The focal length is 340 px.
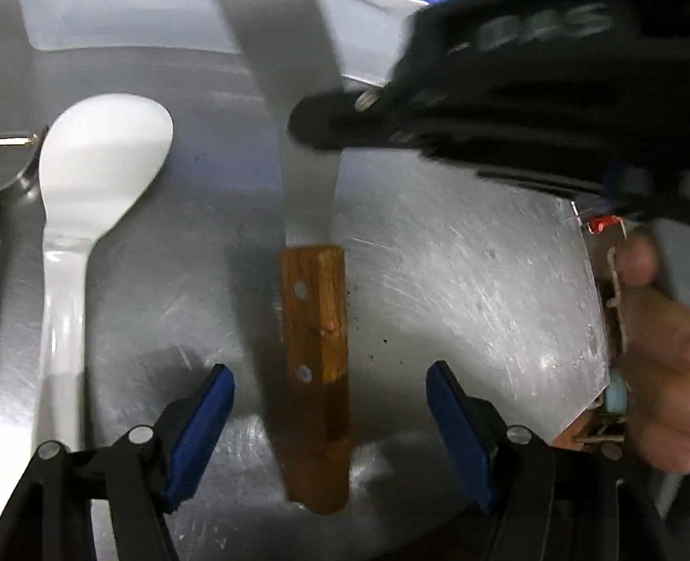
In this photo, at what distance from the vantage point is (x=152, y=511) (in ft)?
0.181

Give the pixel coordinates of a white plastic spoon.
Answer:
(104, 149)

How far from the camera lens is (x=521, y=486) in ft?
0.185

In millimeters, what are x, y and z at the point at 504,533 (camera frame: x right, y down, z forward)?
(32, 48, 48)

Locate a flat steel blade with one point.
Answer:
[276,38]

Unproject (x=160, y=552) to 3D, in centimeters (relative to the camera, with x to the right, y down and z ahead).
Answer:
(-3.5, 5.3, 4.4)

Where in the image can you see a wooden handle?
(315, 372)

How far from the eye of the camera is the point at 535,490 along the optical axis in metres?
0.054

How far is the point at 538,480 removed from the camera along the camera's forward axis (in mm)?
56

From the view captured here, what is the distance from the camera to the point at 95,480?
6.3 cm

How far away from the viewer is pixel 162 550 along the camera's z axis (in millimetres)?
44

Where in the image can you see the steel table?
[471, 288]

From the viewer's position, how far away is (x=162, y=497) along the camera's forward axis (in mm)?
63

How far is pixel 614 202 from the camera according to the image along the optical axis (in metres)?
0.068
